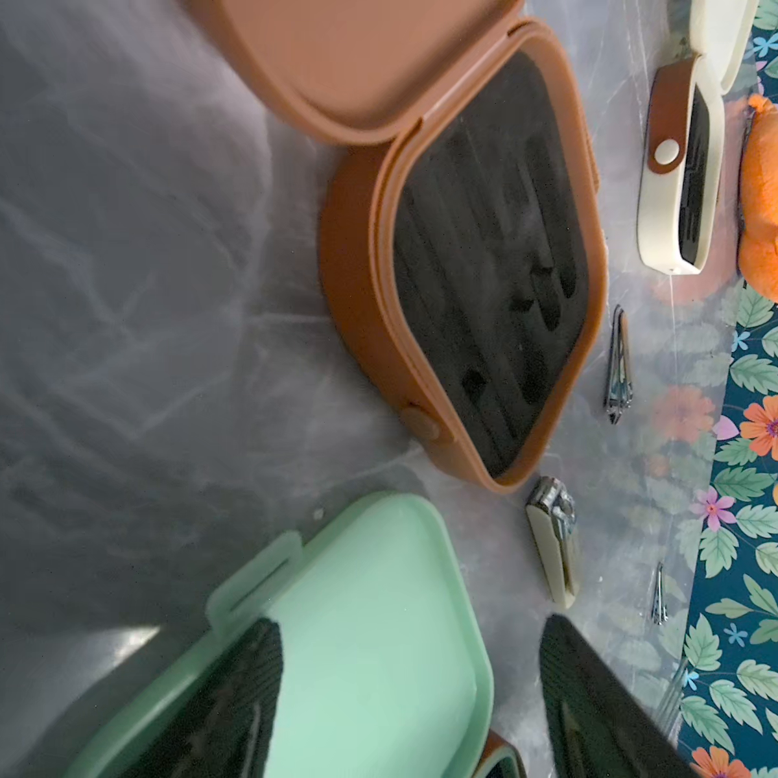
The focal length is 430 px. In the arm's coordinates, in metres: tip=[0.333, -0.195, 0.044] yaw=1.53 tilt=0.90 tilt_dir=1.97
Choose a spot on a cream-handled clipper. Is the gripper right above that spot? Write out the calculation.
Cream-handled clipper: pixel (554, 539)
Going straight down, the gripper lands at: (341, 589)
Gap right in the image ≈ 0.118 m
Gap up in the image ≈ -0.027 m, ignoring height (the point only appears above the landing spot because of the viewpoint)
Image right, in the arm's axes = (cos(yaw), sin(yaw)) = (cos(1.53), sin(1.53)) = (0.041, 0.999)
Image up, in the arm's axes = (-sin(yaw), cos(yaw)) = (-0.999, 0.041)
Move = gap right × image right + gap up × image up = 0.118 × (0.041, 0.999) + (-0.027) × (-0.999, 0.041) = (0.032, 0.117) m
Target = tip + move = (0.333, -0.195) + (0.032, 0.117) = (0.365, -0.078) m
Length of the move = √(0.032² + 0.117²) = 0.121 m
Lined up (within 0.02 m)? 0.121 ≥ 0.02, so no
